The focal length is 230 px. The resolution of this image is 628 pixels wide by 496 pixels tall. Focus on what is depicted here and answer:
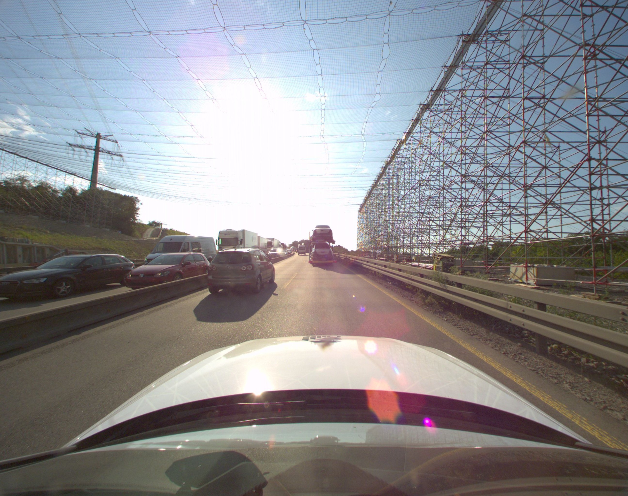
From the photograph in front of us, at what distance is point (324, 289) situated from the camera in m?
8.93

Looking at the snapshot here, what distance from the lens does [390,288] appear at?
894 cm

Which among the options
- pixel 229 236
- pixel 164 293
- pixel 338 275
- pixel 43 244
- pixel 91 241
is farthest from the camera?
pixel 91 241

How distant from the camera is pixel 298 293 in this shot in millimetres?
8140

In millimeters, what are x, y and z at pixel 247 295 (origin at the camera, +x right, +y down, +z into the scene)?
(-2377, 1610, 7903)

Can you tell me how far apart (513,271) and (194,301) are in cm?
1456

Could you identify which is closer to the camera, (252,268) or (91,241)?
(252,268)

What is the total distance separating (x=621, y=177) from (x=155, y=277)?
1638 cm

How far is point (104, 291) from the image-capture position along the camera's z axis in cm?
908

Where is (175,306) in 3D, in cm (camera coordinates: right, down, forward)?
(-393, 161, 646)

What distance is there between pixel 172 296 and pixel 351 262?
1608 centimetres

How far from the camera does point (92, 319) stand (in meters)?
4.86

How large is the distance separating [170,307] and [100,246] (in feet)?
311

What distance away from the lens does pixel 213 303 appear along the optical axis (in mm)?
6653

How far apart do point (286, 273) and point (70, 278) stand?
940 centimetres

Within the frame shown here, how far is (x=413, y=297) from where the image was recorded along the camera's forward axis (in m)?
7.36

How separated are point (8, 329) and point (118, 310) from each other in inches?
76.6

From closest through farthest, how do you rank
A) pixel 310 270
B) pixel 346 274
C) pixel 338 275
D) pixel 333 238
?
pixel 338 275 → pixel 346 274 → pixel 310 270 → pixel 333 238

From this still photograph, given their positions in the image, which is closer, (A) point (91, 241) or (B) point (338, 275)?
(B) point (338, 275)

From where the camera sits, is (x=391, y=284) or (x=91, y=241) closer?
(x=391, y=284)

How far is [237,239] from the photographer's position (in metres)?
26.2

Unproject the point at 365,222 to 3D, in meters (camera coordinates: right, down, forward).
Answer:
(12.94, -6.44, 64.70)

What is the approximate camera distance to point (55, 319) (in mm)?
4254
